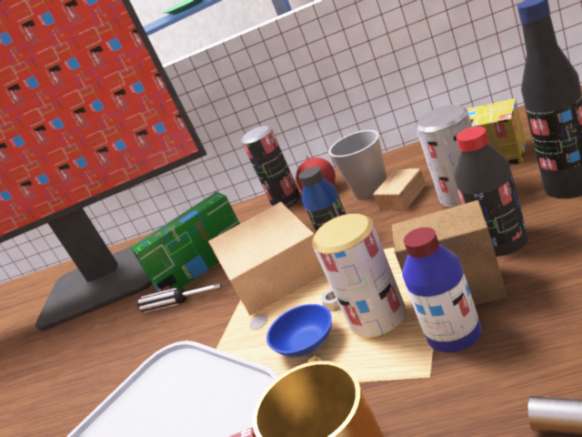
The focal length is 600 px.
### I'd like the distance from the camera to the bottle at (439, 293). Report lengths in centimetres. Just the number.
55.2

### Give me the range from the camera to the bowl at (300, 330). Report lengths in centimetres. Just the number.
69.9

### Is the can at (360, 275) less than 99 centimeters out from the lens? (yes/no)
yes

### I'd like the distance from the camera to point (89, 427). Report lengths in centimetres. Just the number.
70.1

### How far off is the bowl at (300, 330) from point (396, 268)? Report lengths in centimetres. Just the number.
14.2

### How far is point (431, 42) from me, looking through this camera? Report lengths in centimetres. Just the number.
109.3

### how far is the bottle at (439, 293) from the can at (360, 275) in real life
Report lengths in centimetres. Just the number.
8.4

